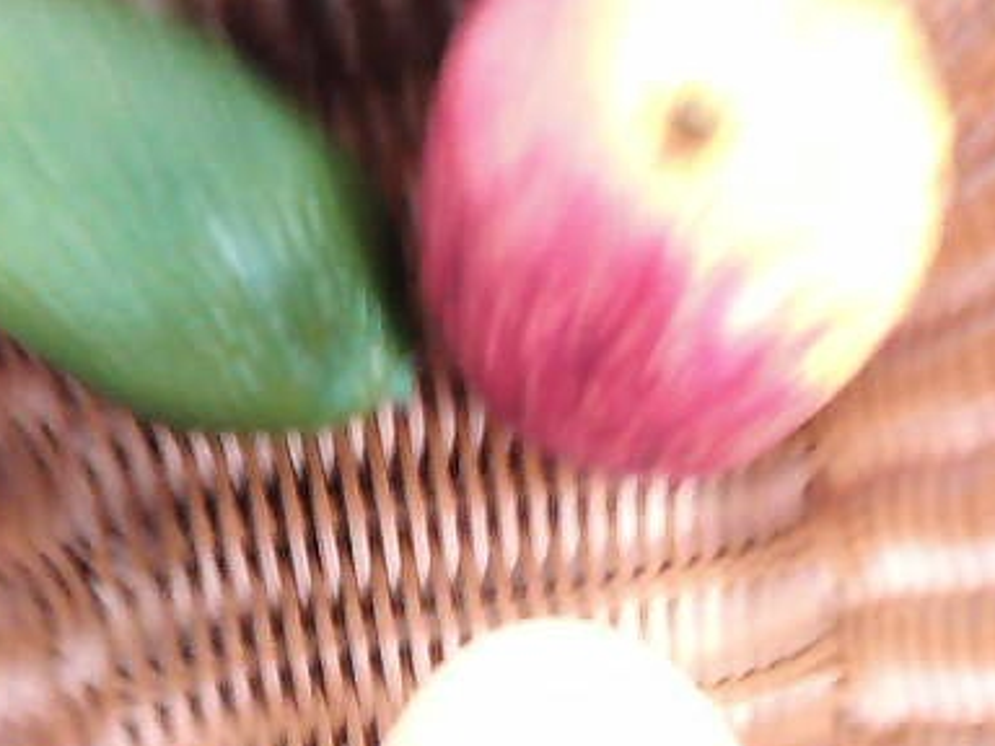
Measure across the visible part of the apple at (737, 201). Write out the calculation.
True size ≈ 6.8 cm
Opposite edges: (427, 155), (939, 232)
Size in pixels = √((939 - 427)² + (232 - 155)²) = 518 px
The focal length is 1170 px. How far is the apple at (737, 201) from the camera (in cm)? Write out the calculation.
Distance from the camera = focal length · true size / size in pixels = 1170 · 6.8 / 518 = 15.4 cm
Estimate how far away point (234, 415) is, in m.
0.170
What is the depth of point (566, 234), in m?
0.141
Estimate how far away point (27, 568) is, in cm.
18.9
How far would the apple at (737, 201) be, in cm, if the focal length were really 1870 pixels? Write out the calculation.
Distance from the camera = focal length · true size / size in pixels = 1870 · 6.8 / 518 = 24.5 cm
